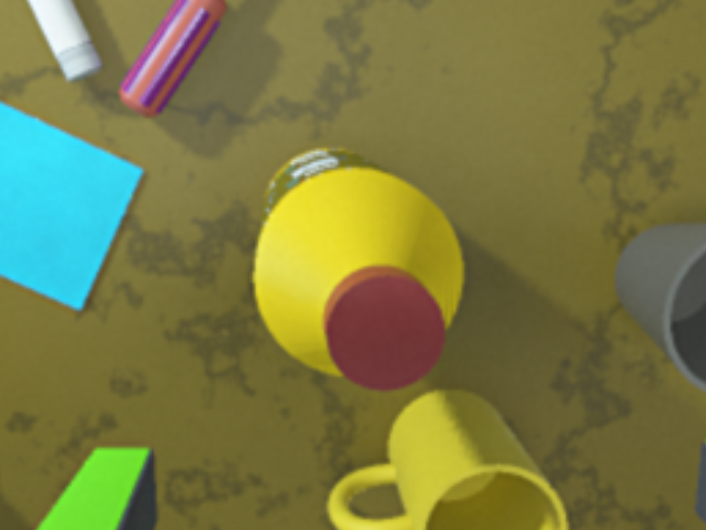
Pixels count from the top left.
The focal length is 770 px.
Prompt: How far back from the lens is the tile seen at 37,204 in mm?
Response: In this image, the depth of the tile seen at 37,204 is roughly 383 mm.

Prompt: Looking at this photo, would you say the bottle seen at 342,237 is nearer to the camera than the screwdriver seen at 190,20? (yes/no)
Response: yes

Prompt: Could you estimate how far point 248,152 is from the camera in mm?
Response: The distance from the camera to point 248,152 comes out to 390 mm.

